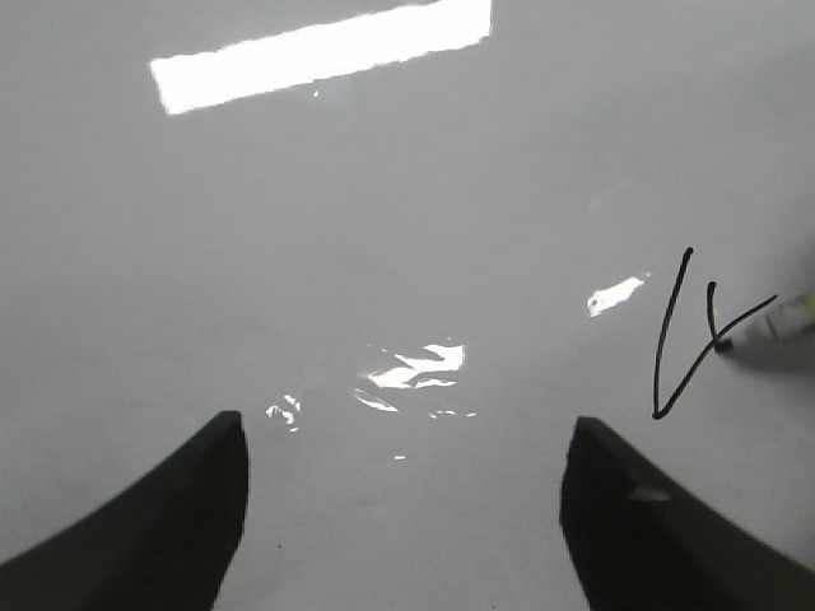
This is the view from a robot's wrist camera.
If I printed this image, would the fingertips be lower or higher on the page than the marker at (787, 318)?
In the image, the fingertips appear lower than the marker at (787, 318).

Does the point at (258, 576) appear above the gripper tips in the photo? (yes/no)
No.

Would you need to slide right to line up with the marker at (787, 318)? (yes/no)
Yes.

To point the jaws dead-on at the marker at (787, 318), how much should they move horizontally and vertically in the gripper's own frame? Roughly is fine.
Move the gripper 152 mm right and 30 mm down.

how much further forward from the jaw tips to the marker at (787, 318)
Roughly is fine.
130 mm in the pointing direction.

